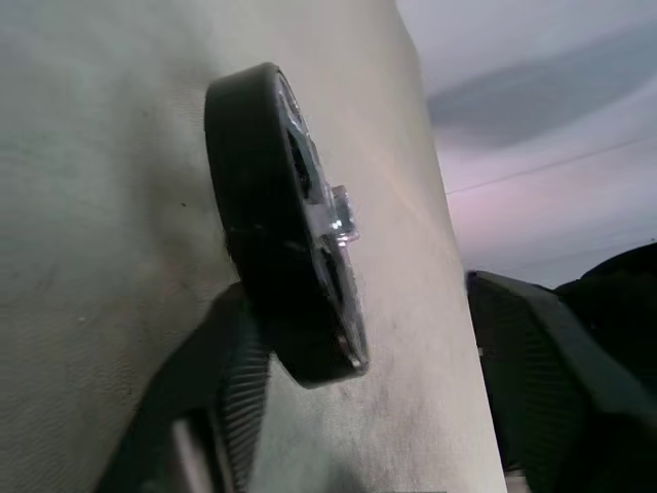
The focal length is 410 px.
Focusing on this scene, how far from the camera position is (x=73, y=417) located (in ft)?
0.22

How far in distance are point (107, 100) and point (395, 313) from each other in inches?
7.96

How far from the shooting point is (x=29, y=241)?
68mm

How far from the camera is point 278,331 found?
0.271ft

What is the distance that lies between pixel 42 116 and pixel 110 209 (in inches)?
0.81

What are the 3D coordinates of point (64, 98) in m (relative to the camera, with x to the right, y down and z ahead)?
(-0.054, -0.031, 0.081)

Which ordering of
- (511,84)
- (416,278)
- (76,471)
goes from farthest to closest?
(511,84), (416,278), (76,471)

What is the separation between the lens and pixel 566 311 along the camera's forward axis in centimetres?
7.5

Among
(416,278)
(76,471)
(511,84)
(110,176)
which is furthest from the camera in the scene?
(511,84)

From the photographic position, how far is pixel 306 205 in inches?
3.06

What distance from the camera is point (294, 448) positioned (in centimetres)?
12.2

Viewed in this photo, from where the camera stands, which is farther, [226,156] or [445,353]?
[445,353]

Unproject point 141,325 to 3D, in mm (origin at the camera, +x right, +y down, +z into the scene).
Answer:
(-39, 16, 83)

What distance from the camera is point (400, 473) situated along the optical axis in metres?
0.19

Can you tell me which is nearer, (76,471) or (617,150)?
(76,471)

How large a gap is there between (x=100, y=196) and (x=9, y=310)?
0.094ft

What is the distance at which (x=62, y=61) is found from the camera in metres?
0.08

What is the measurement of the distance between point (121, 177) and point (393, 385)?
0.578 feet

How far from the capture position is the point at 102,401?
2.83 inches

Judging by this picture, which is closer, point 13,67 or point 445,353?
point 13,67

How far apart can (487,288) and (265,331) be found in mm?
52

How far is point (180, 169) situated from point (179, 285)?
3.2 centimetres

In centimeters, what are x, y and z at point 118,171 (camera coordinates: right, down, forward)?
(-4.6, -1.7, 8.9)
